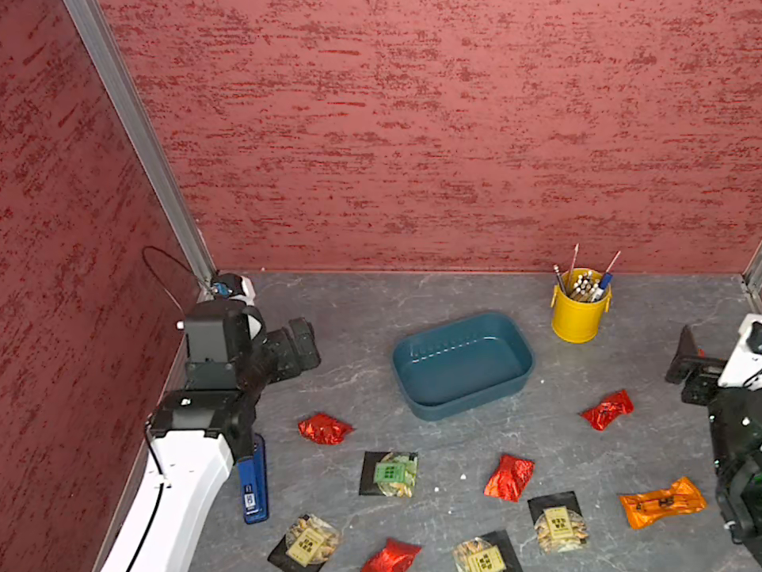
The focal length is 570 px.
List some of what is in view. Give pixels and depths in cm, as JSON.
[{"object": "clear tea bag", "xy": [559, 525], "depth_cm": 88.9}, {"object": "orange foil tea bag", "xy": [639, 509], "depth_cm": 88.3}, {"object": "clear tea bag", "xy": [480, 566], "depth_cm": 85.1}]
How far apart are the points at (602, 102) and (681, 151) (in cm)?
18.3
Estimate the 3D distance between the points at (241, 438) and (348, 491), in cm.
37.5
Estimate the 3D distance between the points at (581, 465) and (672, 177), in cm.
56.5
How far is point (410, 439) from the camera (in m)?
0.990
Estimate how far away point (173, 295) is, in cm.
115.2
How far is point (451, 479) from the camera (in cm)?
94.3
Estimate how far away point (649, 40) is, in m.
0.885
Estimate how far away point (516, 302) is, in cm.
120.2
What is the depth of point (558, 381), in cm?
106.7
